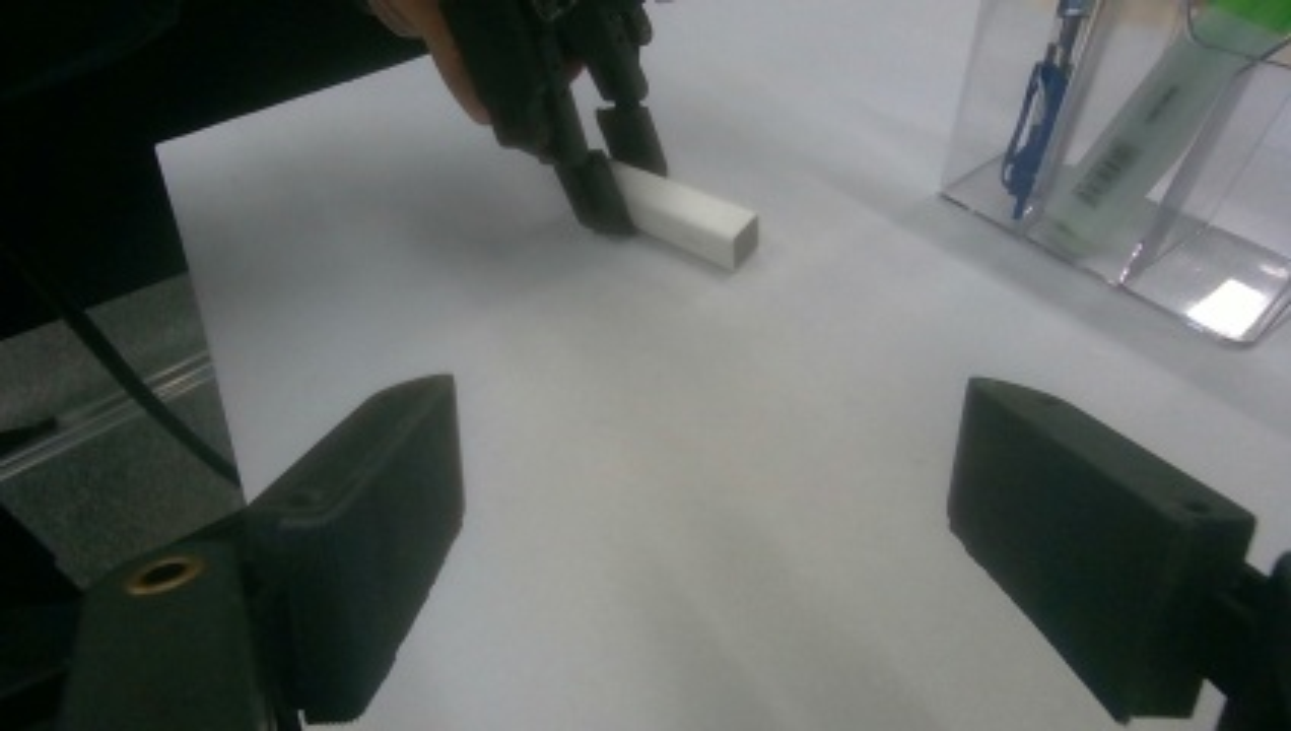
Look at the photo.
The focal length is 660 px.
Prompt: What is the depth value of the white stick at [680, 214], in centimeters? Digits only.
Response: 27.4

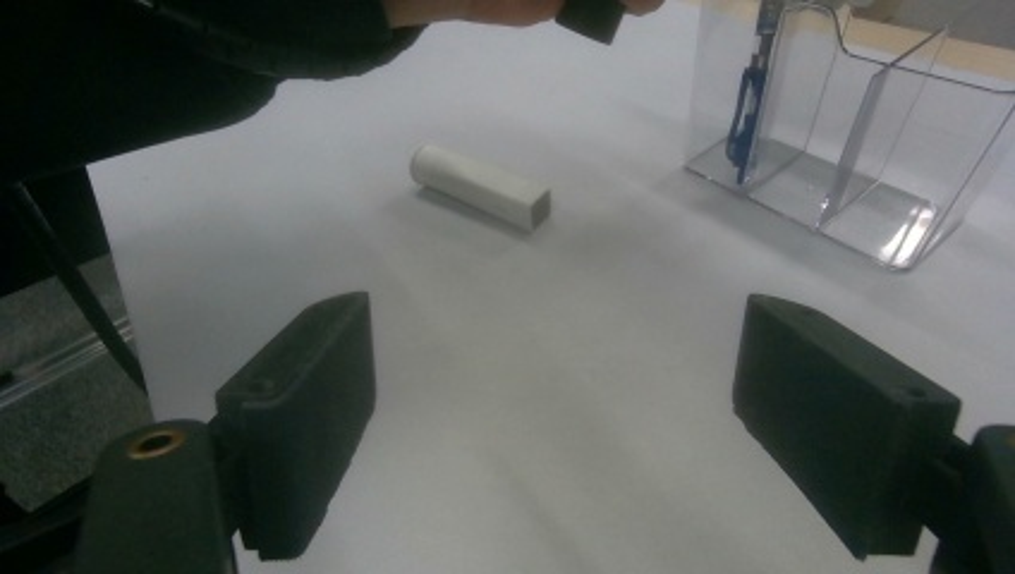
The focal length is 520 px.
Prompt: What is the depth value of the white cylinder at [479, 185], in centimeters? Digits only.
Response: 28.7

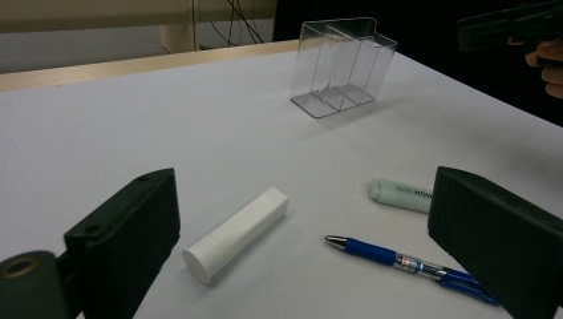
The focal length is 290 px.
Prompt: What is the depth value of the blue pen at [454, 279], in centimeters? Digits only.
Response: 21.5

